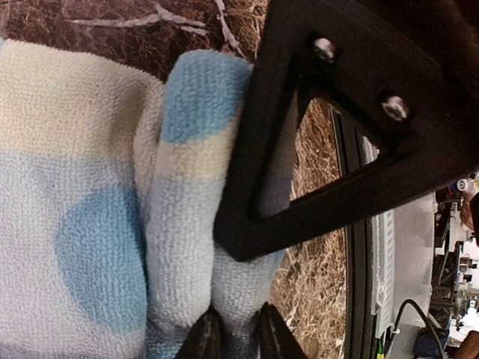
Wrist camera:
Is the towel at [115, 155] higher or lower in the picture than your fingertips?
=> The towel at [115, 155] is higher in the picture.
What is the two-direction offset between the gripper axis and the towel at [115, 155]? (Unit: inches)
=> Correction is 1.6 inches left and 2.5 inches up.
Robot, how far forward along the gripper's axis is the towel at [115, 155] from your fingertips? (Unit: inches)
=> About 0.4 inches, forward only.
